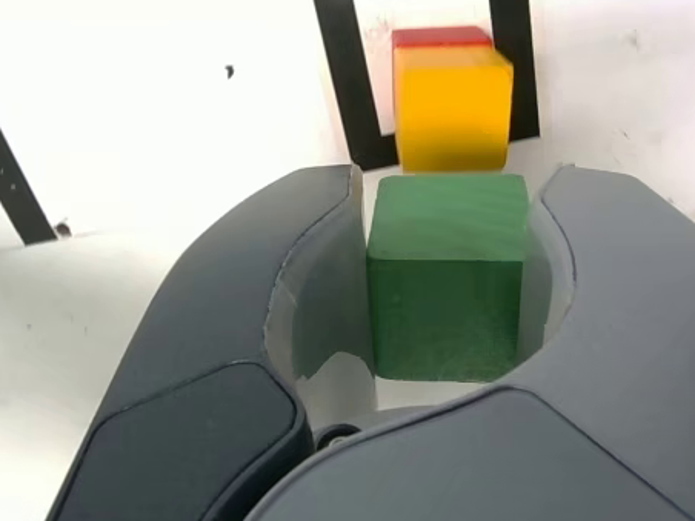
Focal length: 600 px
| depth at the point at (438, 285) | 12.2 cm |
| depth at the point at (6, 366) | 38.1 cm |
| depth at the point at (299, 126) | 30.1 cm |
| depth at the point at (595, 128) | 29.9 cm |
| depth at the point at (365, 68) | 28.5 cm |
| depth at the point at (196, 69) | 28.7 cm |
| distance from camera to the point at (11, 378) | 38.6 cm |
